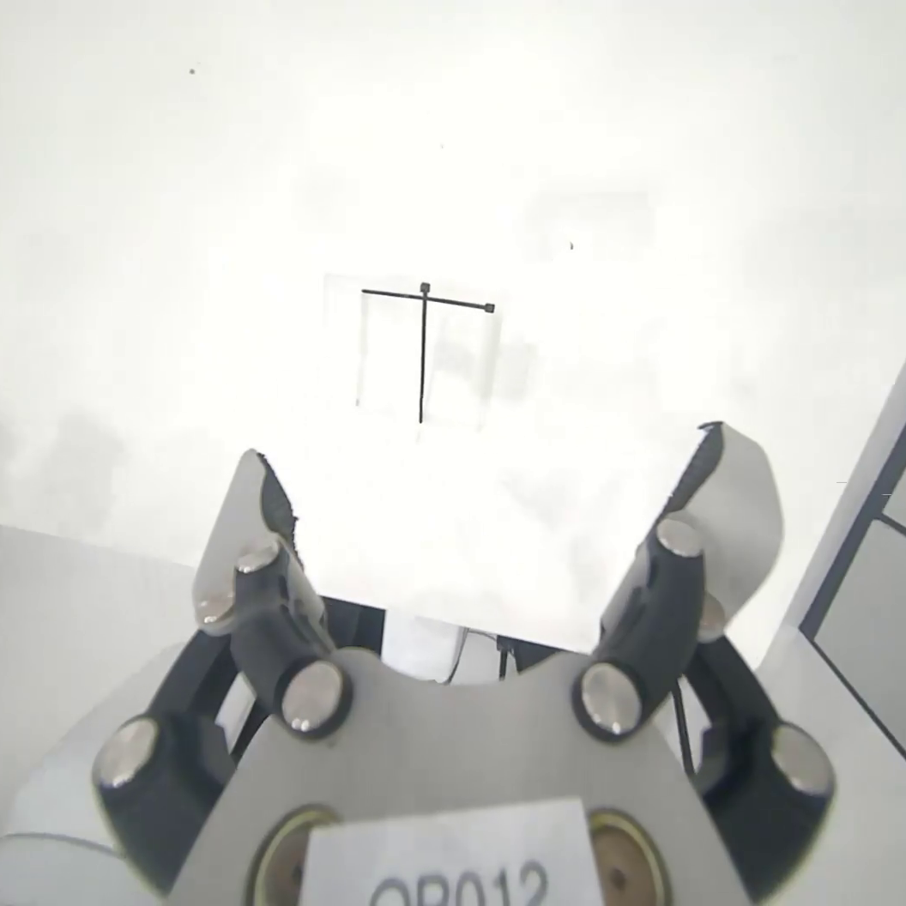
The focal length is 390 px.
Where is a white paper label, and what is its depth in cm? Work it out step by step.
Pixel: (528, 854)
Edge pixels: (307, 852), (591, 852)
Size in the image = 591 - 307 = 284 px
Actual size ≈ 3.6 cm
Distance = focal length * actual size / size in the image = 390 * 3.6 / 284 = 4.9 cm
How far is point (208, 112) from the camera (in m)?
0.230
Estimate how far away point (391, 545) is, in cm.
30.7
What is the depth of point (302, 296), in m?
0.259
